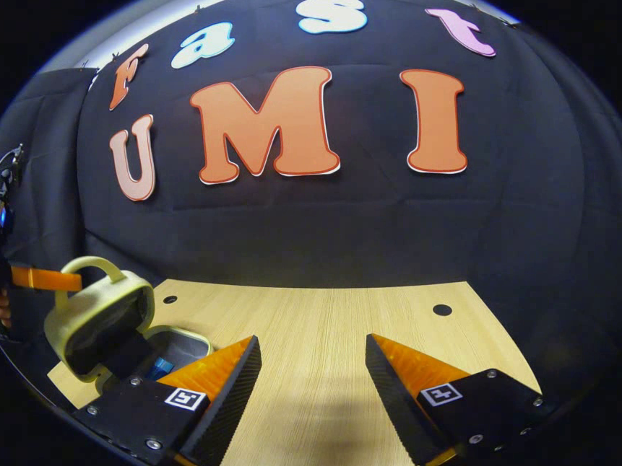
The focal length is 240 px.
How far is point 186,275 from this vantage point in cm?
70.1

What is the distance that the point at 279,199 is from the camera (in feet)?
1.751

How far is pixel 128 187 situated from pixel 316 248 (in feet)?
2.133

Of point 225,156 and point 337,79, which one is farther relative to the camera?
point 225,156

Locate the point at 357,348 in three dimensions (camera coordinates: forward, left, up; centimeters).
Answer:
(41.9, -9.7, -27.1)

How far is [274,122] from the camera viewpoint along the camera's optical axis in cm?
45.4

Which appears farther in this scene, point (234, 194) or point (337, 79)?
point (234, 194)

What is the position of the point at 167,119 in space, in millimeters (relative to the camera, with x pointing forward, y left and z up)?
(481, 397, 366)

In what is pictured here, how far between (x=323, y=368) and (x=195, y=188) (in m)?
0.571

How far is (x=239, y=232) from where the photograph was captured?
592 mm

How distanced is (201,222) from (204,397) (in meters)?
0.603

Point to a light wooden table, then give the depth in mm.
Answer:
(312, 335), 474 mm

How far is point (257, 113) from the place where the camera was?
0.450 m

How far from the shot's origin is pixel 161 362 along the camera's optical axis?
1.094 ft

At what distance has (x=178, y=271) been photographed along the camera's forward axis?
0.698 m

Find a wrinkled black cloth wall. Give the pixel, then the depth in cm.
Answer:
[348,219], 53.4 cm

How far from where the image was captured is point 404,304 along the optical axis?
544mm

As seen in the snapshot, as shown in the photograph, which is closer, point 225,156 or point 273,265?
point 225,156

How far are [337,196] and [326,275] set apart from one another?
25.1 centimetres
